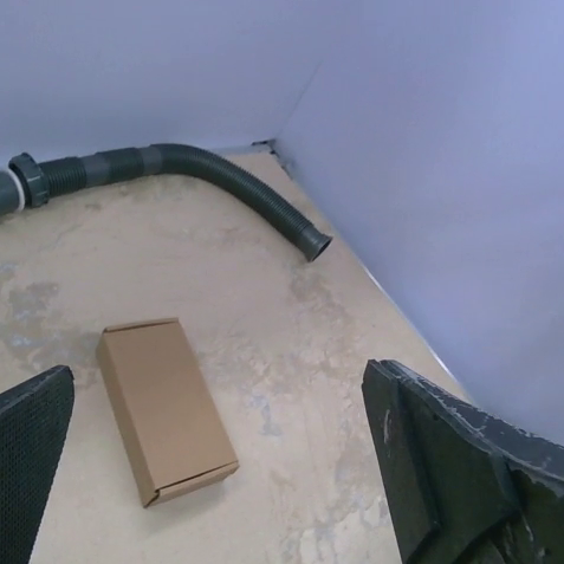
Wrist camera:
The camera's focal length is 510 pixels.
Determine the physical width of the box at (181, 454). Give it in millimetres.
99mm.
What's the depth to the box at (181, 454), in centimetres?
49.4cm.
